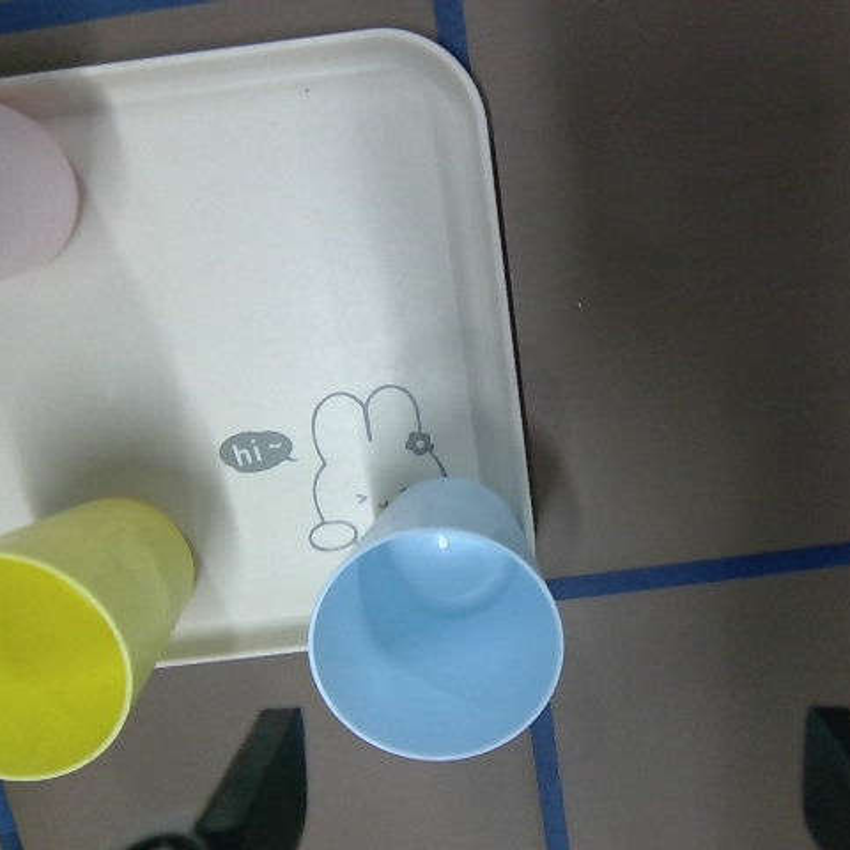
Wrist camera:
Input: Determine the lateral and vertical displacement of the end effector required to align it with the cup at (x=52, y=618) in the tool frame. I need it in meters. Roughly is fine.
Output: Shift 0.17 meters left and 0.03 meters down.
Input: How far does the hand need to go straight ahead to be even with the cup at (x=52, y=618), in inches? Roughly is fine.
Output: 5 inches forward.
